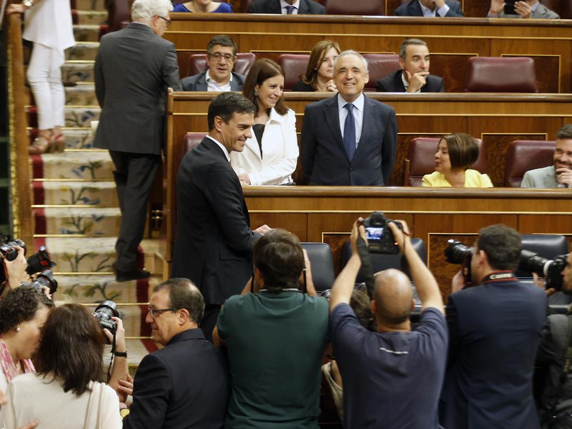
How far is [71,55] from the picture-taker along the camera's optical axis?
11.2 m

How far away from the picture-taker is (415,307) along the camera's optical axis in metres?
5.11

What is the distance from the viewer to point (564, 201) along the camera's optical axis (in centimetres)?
678

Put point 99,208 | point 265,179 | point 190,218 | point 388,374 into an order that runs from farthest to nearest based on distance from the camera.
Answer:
point 99,208, point 265,179, point 190,218, point 388,374

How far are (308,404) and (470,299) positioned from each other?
52 centimetres

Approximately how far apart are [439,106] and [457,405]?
12.7 feet

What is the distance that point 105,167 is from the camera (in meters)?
9.66

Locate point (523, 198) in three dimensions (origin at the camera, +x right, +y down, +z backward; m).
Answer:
(0.83, -0.06, -6.71)

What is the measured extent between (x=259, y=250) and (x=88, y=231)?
4.63m

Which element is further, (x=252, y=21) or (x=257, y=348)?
(x=252, y=21)

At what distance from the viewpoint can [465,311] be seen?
4840 millimetres

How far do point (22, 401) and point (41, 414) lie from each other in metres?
0.05

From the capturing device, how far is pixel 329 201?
6.57 metres

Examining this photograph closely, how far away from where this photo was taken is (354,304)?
479cm

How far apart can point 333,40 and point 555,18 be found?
1569mm

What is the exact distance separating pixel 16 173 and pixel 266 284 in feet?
14.5

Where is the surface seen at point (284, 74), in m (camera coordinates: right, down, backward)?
(-0.01, -0.70, -9.60)

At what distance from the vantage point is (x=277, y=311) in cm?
458

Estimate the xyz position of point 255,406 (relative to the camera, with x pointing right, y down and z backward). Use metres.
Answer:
(-0.07, 0.46, -4.62)

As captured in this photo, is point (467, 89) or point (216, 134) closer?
point (216, 134)

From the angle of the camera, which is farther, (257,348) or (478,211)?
(478,211)

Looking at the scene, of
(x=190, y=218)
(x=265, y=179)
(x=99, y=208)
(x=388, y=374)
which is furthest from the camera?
(x=99, y=208)

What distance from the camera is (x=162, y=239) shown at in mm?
8518
